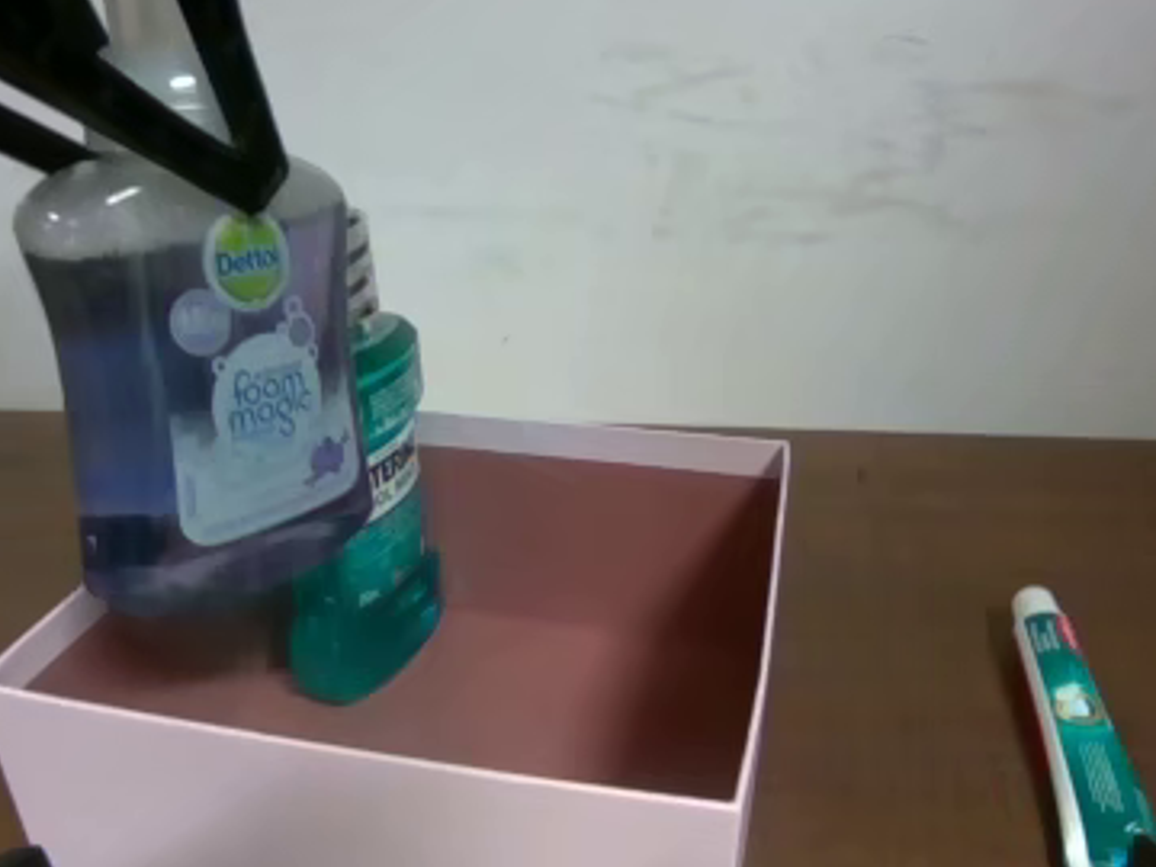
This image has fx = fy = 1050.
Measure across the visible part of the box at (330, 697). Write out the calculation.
Physical size ≈ 24.1 cm
Edges: (5, 652), (756, 756)
Apparent size = √((756 - 5)² + (756 - 652)²) = 758 px
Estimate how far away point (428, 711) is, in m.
0.393
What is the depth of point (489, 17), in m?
0.530
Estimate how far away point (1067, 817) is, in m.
0.329
